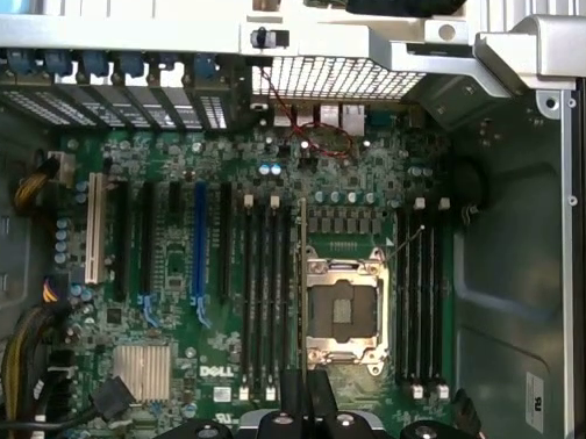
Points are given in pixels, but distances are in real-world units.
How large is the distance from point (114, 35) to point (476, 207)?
27.5 centimetres

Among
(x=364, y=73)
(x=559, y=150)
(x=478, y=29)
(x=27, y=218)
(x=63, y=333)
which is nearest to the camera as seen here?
(x=559, y=150)

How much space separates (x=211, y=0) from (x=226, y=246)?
21.7cm

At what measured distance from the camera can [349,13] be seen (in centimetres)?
38.6

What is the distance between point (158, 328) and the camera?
361 millimetres

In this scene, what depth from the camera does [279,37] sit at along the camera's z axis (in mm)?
226

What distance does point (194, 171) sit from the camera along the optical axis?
0.370m

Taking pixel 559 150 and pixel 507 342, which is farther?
pixel 507 342

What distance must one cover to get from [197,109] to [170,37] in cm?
8.8

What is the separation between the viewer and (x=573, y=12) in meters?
0.424

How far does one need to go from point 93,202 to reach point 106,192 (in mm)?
16

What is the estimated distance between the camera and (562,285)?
23.5cm

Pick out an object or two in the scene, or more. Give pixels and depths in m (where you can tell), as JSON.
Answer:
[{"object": "ram", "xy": [299, 278]}, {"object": "CPU socket", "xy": [344, 310], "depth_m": 0.373}]

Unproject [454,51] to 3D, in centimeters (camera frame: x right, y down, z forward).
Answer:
(8.7, -9.1, 25.0)

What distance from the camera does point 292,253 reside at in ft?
1.221

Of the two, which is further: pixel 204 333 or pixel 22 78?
pixel 204 333

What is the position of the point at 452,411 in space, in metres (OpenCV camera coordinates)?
(0.129, 0.156, 0.378)

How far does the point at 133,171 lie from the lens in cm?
36.5
